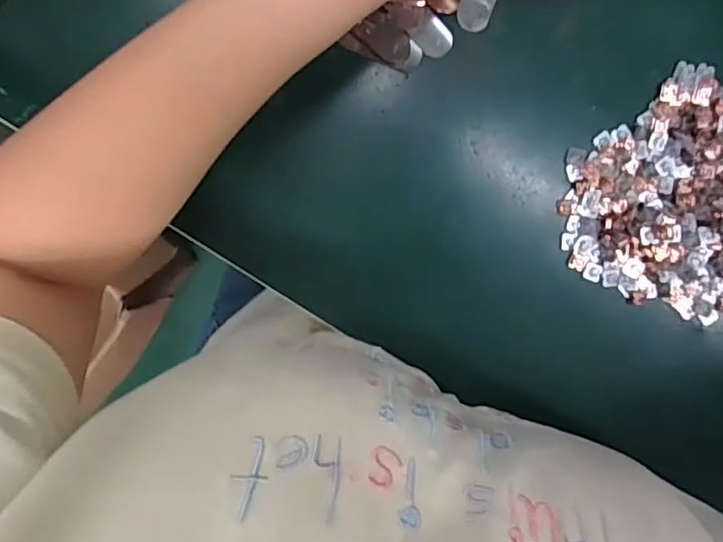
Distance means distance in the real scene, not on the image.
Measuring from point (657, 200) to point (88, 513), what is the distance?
12.11 inches

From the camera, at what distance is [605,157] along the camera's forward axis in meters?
0.318

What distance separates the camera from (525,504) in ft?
0.768

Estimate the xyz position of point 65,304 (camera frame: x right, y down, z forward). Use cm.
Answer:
(-14.0, 1.5, 28.4)

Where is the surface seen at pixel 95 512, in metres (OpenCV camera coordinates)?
(-0.083, 0.075, 0.193)

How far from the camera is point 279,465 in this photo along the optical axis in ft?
0.690

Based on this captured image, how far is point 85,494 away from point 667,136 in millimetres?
322

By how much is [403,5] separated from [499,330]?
19.9cm

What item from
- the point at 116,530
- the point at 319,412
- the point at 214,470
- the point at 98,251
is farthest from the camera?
the point at 98,251

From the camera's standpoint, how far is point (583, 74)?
1.020 feet

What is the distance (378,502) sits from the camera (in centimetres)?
21.3

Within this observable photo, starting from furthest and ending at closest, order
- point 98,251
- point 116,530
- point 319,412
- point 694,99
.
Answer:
point 694,99 > point 98,251 > point 319,412 > point 116,530

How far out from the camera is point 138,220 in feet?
0.918

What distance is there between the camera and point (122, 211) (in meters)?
0.268

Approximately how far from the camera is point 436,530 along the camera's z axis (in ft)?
0.706

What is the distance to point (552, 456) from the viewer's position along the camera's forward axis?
26.4 centimetres

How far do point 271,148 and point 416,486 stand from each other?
0.664ft

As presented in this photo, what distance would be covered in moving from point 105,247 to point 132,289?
0.545 meters

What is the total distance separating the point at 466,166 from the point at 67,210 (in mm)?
209

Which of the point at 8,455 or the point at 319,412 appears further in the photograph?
the point at 319,412

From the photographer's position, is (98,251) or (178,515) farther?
(98,251)

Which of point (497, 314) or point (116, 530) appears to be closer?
point (116, 530)

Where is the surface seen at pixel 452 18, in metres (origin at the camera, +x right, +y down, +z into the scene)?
(0.051, -0.142, 0.309)
